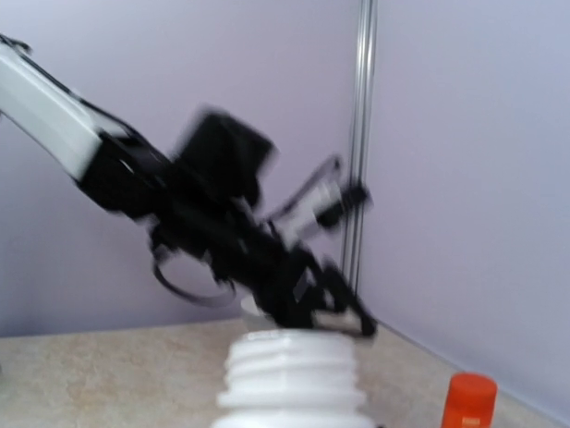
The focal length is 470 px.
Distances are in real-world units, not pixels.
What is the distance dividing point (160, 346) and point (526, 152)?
658 mm

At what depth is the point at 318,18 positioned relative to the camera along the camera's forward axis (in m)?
0.939

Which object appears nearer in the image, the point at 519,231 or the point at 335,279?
the point at 335,279

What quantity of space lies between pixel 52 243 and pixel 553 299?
817mm

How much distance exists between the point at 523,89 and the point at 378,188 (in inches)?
15.53

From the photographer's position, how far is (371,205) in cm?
101.3

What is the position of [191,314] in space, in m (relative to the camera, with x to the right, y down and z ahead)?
(-0.187, 0.202, 0.925)

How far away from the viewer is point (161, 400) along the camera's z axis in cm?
59.2

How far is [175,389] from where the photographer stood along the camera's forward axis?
62.4cm

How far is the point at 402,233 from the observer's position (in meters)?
0.919

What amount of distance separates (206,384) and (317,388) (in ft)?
2.032

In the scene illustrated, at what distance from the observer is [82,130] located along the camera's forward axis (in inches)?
15.91

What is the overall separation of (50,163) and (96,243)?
0.166 metres

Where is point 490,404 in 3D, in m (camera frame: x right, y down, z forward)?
(0.213, 0.198, 0.447)

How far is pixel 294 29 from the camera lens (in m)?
0.919

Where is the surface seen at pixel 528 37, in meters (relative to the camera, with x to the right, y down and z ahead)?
(0.368, -0.266, 0.639)

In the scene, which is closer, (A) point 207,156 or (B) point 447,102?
(A) point 207,156

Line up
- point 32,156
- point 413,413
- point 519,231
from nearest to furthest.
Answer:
point 413,413 → point 519,231 → point 32,156

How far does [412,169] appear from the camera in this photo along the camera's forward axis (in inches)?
35.00

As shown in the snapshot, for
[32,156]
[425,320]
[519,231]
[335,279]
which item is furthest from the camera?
[425,320]

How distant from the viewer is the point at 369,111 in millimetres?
1002

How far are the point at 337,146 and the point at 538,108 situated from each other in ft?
1.506

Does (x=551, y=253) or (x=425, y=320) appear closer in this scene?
(x=551, y=253)
